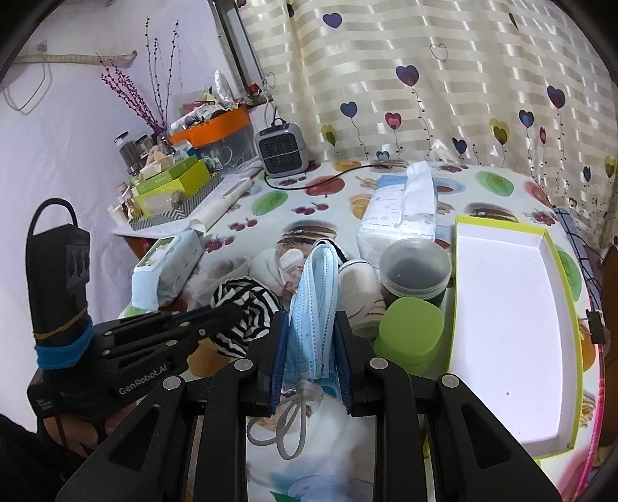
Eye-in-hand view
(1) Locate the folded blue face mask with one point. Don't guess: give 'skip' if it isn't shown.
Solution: (314,301)
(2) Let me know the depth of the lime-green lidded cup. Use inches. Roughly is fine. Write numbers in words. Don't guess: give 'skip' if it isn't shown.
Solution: Six inches
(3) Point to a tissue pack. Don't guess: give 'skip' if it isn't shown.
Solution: (402,209)
